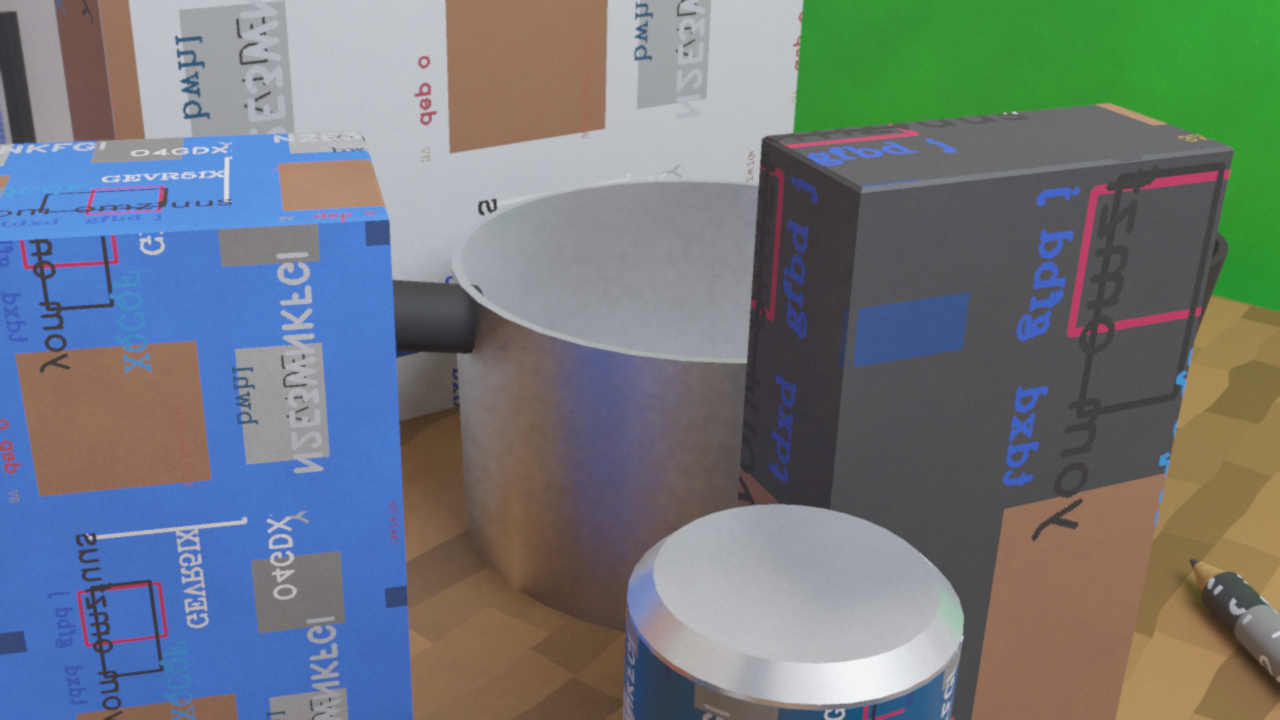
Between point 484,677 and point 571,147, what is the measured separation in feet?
0.757

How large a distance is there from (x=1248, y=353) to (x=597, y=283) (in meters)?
0.312

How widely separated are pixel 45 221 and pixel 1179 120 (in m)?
0.631

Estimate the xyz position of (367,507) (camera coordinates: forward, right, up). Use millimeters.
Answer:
(303, -58, -32)

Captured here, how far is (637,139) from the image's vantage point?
578 millimetres

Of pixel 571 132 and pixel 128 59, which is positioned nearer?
pixel 128 59

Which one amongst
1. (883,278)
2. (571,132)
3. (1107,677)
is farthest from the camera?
(571,132)

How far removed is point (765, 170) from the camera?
0.279 meters

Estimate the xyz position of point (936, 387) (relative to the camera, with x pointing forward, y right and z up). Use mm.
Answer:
(273, 57, -5)

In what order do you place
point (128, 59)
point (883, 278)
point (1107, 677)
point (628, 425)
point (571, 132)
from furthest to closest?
1. point (571, 132)
2. point (128, 59)
3. point (628, 425)
4. point (1107, 677)
5. point (883, 278)

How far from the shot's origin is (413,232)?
0.531 meters

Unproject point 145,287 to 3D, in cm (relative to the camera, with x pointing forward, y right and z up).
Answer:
(27.1, -9.5, 1.4)

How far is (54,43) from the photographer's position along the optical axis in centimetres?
168.9

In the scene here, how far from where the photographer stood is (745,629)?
8.25 inches

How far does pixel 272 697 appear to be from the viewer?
1.037ft

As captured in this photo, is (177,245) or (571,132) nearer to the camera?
(177,245)

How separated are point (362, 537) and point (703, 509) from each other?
0.132m

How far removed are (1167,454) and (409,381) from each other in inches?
12.61

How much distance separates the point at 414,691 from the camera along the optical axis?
0.406 meters

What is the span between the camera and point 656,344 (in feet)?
1.859

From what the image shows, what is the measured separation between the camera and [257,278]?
27.6 centimetres

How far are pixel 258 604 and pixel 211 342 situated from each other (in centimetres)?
6.2

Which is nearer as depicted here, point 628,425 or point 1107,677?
point 1107,677
